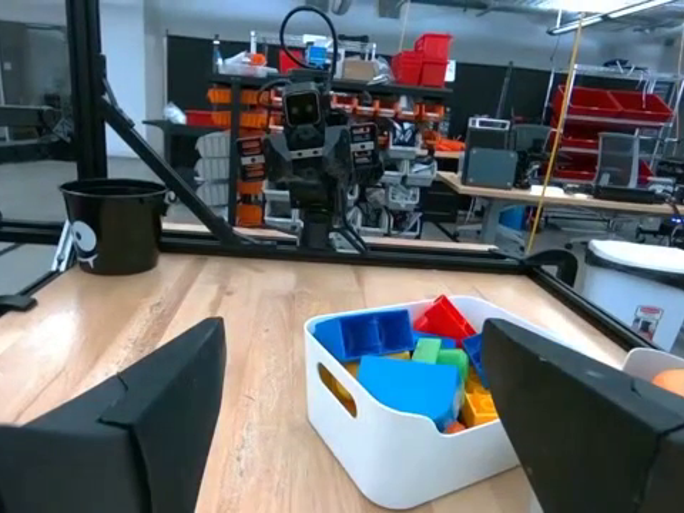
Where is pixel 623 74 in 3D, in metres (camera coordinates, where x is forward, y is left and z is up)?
(4.425, -2.595, 1.681)

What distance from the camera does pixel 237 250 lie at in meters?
0.749

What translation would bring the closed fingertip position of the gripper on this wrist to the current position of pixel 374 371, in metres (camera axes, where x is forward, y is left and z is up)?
(0.198, -0.017, -0.057)

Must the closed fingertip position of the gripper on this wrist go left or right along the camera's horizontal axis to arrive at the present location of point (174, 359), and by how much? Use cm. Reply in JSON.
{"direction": "left", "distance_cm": 3.3}

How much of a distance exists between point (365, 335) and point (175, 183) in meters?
0.487

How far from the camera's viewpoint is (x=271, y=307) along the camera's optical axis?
58.1 cm

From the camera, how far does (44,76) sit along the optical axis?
432.5cm

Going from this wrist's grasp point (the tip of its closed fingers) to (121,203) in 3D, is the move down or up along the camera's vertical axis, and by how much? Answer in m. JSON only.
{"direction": "up", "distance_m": 0.088}

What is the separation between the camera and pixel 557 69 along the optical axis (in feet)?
14.964

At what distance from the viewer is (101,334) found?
0.473m

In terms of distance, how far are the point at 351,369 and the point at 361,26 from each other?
4.717 meters

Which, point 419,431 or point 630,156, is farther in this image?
point 630,156

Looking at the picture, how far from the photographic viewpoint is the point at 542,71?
4.296 m

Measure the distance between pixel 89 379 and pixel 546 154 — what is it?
2.529 meters

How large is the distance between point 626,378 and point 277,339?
449 millimetres

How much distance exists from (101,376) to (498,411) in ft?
1.313

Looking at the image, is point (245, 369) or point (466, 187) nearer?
point (245, 369)

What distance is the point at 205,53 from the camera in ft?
13.074

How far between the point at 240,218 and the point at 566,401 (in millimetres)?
2625

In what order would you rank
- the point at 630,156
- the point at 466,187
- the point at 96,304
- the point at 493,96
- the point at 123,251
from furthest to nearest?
1. the point at 493,96
2. the point at 630,156
3. the point at 466,187
4. the point at 123,251
5. the point at 96,304

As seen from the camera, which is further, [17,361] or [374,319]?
[17,361]

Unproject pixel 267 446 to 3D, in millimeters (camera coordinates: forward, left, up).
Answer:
(346, 57, -144)

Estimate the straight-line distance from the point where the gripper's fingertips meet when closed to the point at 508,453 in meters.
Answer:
0.274

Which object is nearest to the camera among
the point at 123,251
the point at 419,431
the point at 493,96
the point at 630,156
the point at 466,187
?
the point at 419,431

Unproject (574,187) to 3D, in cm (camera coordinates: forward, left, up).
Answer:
(251.3, -122.5, 36.4)

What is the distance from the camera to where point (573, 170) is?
379.9cm

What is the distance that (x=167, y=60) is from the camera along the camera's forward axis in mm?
4008
